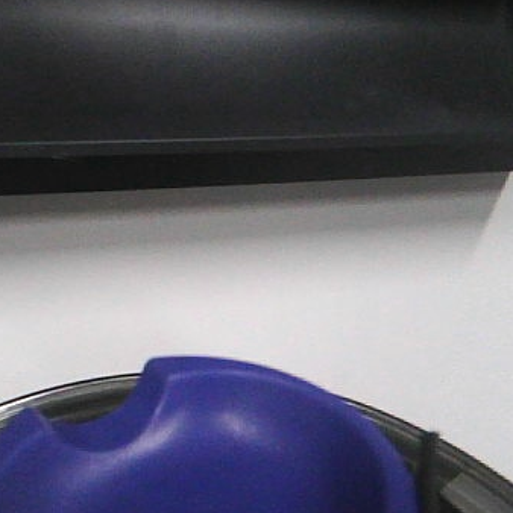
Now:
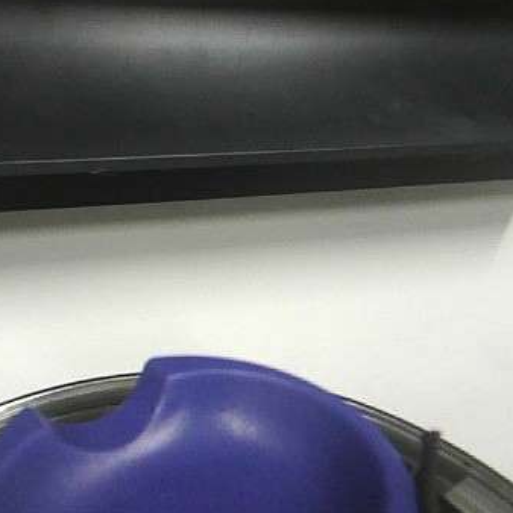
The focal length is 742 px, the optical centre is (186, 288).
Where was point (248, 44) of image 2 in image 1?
[219, 26]
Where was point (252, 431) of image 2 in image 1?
moved
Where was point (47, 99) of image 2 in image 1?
[5, 78]
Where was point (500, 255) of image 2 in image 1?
[479, 251]
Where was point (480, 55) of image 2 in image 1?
[459, 43]
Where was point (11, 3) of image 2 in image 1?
out of view
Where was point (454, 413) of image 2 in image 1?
[432, 412]
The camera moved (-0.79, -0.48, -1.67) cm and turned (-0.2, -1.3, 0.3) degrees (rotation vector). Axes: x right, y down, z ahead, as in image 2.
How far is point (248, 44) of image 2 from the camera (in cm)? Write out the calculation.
Match in image 1: (219, 26)
Lens distortion: small
With the camera's turn undone = (219, 26) rotated by (0.2, 1.3, -0.3) degrees = (235, 23)
Shift in y = 23 - 44 = -21 px
Pixels from centre = 23 - 288 = -265 px
Depth = (focal length * move down - pixels from centre * move ahead) / shift = (742 * (-0.48) - (-265) * (-1.67)) / (-21) = (-356.16 - 442.55) / (-21) = -798.71 / (-21) = 38.0 cm
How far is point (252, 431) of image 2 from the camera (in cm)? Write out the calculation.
Match in image 1: it moved, so can't triangulate
Depth by eye ≈ 10.1 cm
